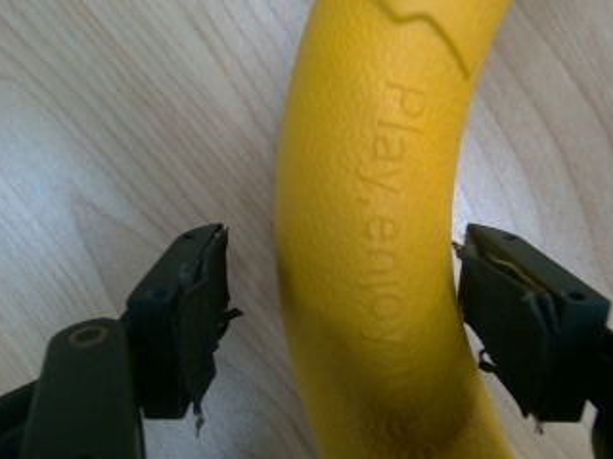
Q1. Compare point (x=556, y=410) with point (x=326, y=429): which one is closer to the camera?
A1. point (x=556, y=410)

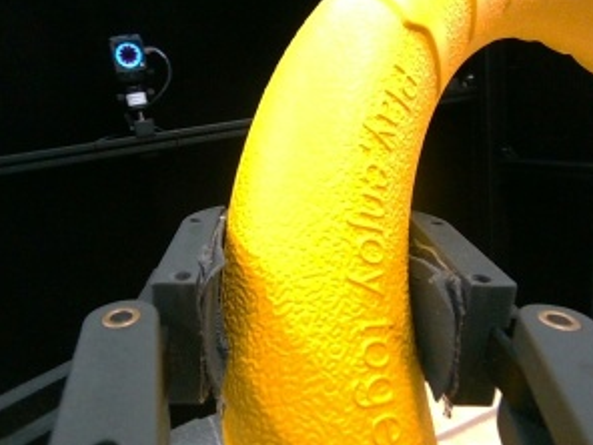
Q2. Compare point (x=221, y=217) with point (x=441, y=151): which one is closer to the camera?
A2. point (x=221, y=217)

